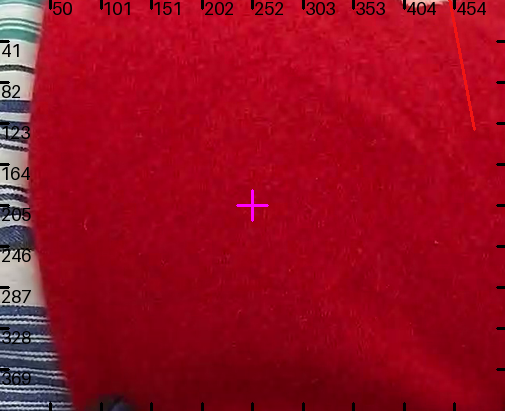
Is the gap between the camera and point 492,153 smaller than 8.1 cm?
No
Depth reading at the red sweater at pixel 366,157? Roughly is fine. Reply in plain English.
Roughly 12 cm.
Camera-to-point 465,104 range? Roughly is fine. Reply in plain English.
That's 13 cm.
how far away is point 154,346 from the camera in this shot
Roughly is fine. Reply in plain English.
The camera is 10 cm from point 154,346.
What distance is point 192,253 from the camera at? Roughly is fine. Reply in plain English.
That's 11 cm.
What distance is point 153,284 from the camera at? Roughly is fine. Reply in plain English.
Depth: 10 cm.
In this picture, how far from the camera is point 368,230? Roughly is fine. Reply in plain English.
Close to 11 cm.
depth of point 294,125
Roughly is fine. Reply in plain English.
I'd estimate 12 cm.
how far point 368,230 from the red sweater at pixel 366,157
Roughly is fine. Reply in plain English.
They're about 2 cm apart.
